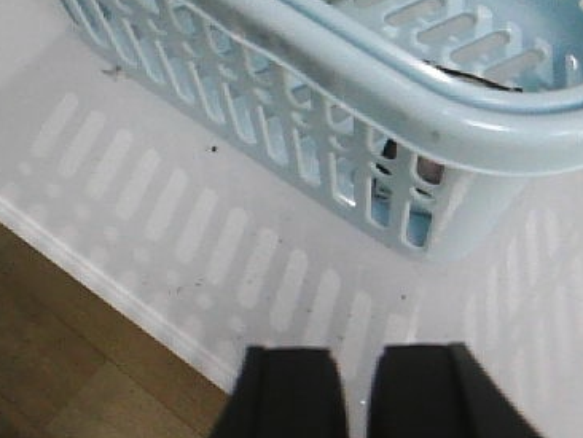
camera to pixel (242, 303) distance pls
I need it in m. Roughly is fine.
0.38 m
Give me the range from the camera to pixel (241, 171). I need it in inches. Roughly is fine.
16 in
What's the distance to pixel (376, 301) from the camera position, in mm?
379 mm
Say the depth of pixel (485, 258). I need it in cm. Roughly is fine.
39 cm
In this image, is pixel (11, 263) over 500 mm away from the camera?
yes
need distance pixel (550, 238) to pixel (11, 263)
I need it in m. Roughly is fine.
1.07 m
